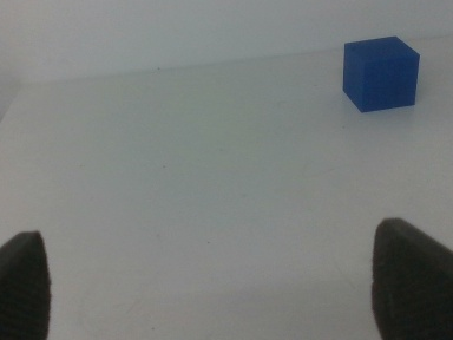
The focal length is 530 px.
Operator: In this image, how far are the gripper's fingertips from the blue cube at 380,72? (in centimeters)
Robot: 40.7 centimeters
